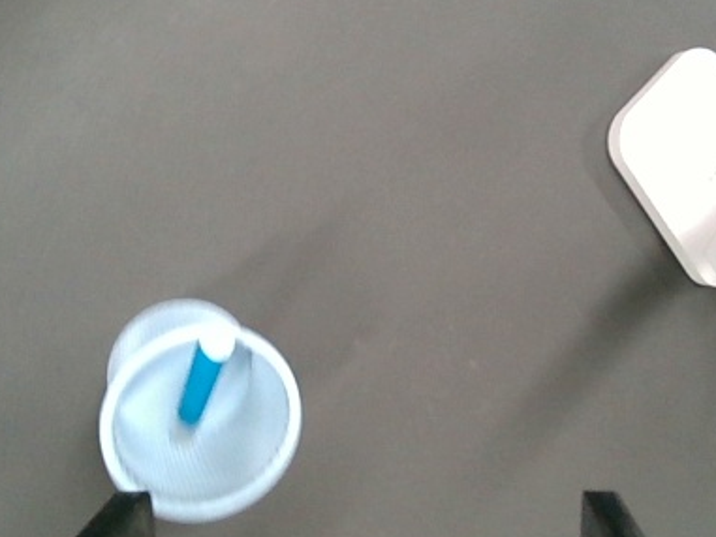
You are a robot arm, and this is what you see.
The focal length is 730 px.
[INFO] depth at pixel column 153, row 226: 41.7 cm
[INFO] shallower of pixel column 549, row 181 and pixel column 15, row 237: pixel column 15, row 237
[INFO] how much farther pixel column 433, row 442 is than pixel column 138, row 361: 16.2 cm
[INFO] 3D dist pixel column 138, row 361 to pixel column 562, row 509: 35.2 cm
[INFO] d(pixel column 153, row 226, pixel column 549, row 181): 26.8 cm
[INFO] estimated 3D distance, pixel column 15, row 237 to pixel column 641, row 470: 46.9 cm
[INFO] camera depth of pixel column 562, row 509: 53.5 cm
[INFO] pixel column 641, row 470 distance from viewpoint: 55.8 cm
